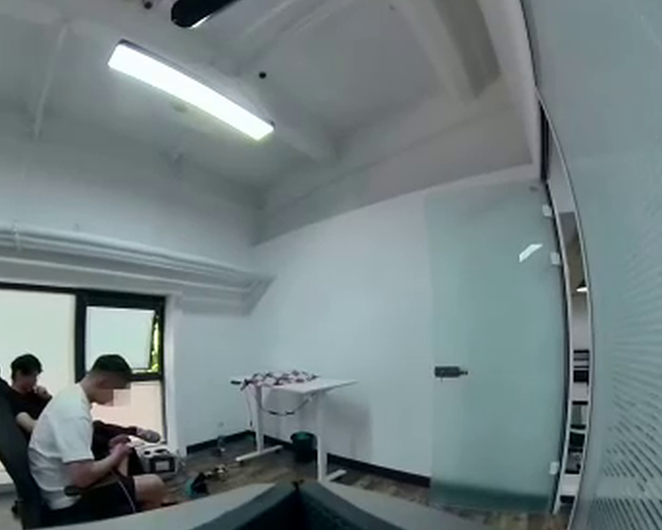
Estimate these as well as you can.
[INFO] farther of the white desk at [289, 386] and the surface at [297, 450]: surface at [297, 450]
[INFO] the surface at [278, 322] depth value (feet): 10.1
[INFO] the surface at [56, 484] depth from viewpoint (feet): 2.1
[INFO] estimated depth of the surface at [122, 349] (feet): 7.8
